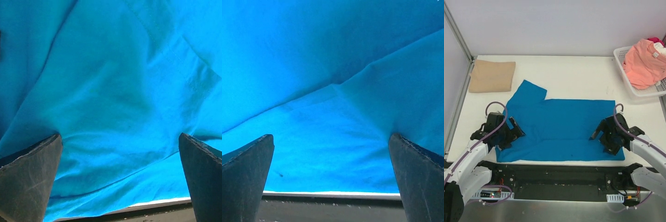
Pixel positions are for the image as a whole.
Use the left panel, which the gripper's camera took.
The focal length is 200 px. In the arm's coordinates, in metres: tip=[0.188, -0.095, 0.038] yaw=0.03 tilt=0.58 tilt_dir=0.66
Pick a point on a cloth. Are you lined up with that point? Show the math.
Cloth: at (108, 83)
Going straight down, the gripper lands at: (110, 126)
Error right in the image ≈ 0.002 m
Error up in the image ≈ 0.035 m
Image right, in the arm's axes = (cos(yaw), sin(yaw)) = (cos(0.03), sin(0.03)) = (1.000, 0.030)
Image up, in the arm's axes = (-sin(yaw), cos(yaw)) = (-0.030, 1.000)
Move = error right × image right + error up × image up = 0.002 × (1.000, 0.030) + 0.035 × (-0.030, 1.000) = (0.001, 0.035) m
Goal = tip + move = (0.188, -0.095) + (0.001, 0.035) = (0.189, -0.060) m
Distance to move = √(0.001² + 0.035²) = 0.035 m
Lined up (within 0.02 m)? 0.035 ≥ 0.02, so no
